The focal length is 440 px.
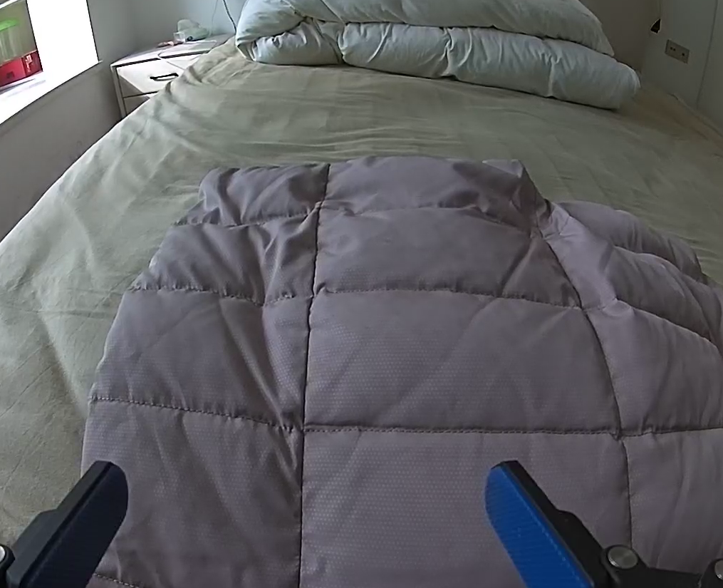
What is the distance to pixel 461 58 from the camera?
0.844 metres

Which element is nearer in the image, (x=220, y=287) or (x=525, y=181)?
(x=220, y=287)

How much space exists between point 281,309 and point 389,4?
0.893m

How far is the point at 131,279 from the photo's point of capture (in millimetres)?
294

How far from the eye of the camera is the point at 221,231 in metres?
0.248

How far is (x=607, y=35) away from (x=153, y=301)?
2144 mm

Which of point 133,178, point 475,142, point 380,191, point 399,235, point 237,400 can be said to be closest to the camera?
point 237,400

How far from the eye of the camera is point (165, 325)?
7.59 inches

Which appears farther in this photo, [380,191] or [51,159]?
[51,159]

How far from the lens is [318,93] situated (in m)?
0.703

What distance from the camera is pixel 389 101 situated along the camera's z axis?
691 millimetres

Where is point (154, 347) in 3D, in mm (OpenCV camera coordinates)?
(-95, 24, 184)

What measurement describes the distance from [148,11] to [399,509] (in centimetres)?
219.8

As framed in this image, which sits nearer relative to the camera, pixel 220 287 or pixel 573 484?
pixel 573 484

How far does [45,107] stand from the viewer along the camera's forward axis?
42.80 inches

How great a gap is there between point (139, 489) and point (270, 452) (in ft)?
0.178

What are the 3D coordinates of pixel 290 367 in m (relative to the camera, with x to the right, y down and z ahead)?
(-0.029, 0.030, 0.174)

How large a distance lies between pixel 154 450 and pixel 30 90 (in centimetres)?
177.7

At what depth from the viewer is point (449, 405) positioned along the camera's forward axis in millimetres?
156

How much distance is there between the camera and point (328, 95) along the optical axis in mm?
691

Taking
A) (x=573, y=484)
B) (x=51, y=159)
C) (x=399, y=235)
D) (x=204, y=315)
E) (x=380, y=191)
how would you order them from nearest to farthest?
(x=573, y=484) < (x=204, y=315) < (x=399, y=235) < (x=380, y=191) < (x=51, y=159)

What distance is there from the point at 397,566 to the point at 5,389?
25.8cm

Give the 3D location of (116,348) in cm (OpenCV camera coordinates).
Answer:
(-11.5, 2.5, 18.2)
